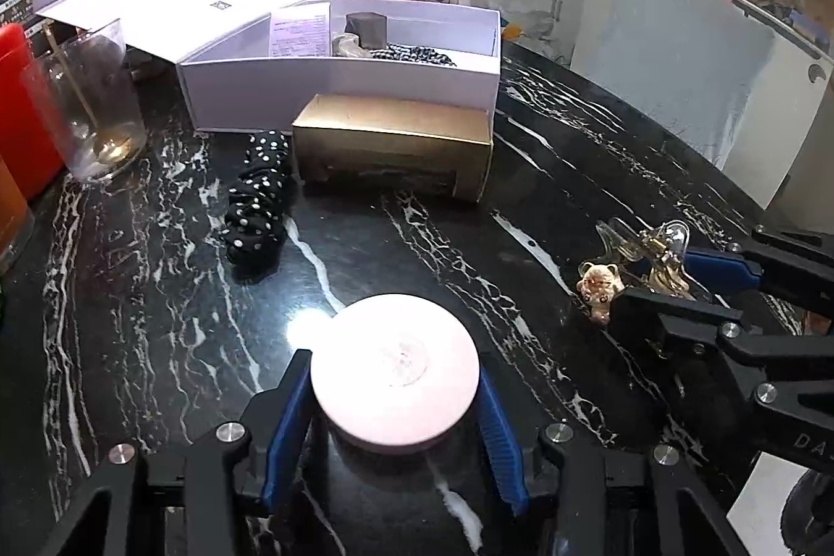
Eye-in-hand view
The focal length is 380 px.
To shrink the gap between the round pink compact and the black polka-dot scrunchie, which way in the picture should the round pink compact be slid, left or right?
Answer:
Left.
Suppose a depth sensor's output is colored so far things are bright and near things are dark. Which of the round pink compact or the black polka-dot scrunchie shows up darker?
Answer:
The round pink compact.
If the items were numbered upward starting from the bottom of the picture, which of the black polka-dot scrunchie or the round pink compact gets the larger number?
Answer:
The black polka-dot scrunchie.
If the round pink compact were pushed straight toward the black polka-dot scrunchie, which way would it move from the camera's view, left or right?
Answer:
Left.
